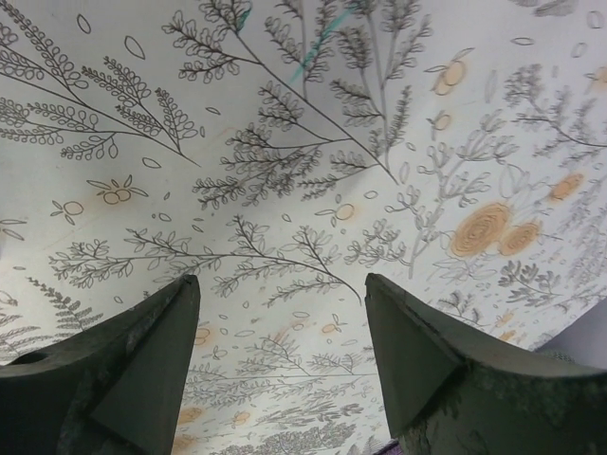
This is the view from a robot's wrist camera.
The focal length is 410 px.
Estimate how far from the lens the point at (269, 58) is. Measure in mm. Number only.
127
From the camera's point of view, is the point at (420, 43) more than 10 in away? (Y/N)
N
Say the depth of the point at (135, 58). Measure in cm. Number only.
11.3
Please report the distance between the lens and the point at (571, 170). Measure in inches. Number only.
9.1
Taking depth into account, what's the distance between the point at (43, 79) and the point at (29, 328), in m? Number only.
0.105
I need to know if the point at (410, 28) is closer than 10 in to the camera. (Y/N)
Y
